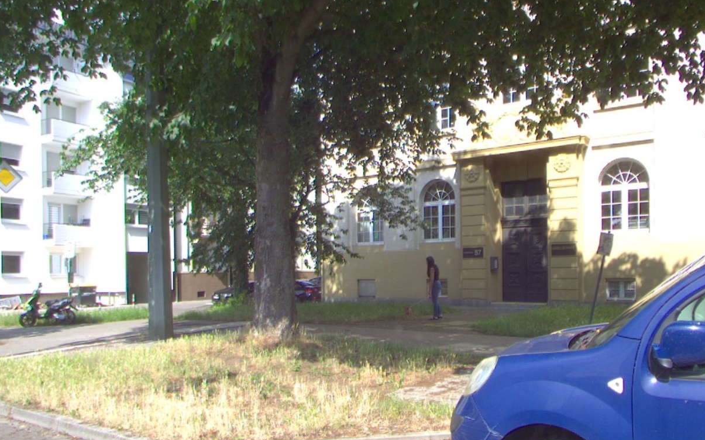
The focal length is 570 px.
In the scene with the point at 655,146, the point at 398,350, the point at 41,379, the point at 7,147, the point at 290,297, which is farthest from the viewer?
the point at 7,147

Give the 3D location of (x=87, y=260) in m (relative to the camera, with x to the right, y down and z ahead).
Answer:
(-15.74, 2.39, 34.88)

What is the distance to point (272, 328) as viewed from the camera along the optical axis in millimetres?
9728

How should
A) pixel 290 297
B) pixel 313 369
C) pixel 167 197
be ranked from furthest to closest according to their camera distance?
pixel 167 197
pixel 290 297
pixel 313 369

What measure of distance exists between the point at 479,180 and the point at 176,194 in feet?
33.9

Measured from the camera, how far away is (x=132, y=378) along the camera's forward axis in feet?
23.5

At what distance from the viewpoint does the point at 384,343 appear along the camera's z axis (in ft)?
33.9

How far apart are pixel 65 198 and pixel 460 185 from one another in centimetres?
2440

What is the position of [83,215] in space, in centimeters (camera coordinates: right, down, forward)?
(-1601, -17, 3519)

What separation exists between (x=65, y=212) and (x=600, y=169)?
2943 cm

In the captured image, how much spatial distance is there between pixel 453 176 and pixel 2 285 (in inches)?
962

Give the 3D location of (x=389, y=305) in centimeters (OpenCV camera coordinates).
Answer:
(125, 279, 1919)

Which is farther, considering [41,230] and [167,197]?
[41,230]

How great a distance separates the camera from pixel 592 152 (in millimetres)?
18744

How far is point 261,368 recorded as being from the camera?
323 inches

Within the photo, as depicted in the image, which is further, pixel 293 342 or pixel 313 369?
pixel 293 342

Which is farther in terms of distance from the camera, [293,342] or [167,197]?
[167,197]

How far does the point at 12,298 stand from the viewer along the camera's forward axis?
3010 centimetres

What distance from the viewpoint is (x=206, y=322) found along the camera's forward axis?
15.6 meters

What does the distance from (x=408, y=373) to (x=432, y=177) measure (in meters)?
15.4

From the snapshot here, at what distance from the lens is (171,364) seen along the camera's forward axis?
26.6 ft

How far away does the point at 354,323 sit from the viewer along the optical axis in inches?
572

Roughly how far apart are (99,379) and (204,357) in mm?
2056
